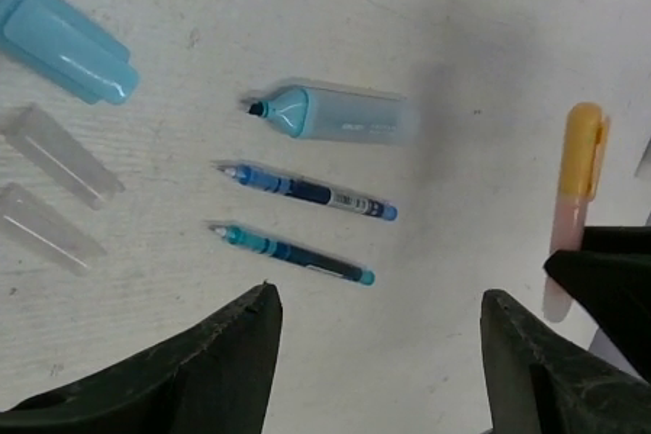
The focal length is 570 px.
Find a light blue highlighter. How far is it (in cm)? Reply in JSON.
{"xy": [22, 19], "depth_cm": 16.6}
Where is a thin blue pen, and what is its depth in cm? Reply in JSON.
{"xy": [251, 176], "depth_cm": 25.8}
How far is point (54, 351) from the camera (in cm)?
23.8
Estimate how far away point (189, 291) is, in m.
0.273
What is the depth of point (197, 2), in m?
0.215
